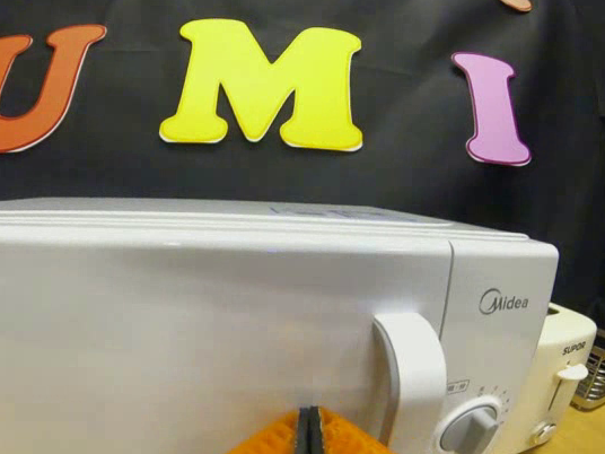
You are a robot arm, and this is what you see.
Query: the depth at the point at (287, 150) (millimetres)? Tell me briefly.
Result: It's roughly 591 millimetres from the lens.
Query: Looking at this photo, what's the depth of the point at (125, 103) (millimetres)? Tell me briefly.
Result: Its depth is about 527 millimetres.
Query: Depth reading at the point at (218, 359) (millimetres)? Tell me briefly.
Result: The depth is 115 millimetres.
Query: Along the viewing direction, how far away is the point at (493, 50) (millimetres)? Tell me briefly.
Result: Approximately 647 millimetres.
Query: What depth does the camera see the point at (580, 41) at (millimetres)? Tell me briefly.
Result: Close to 690 millimetres.
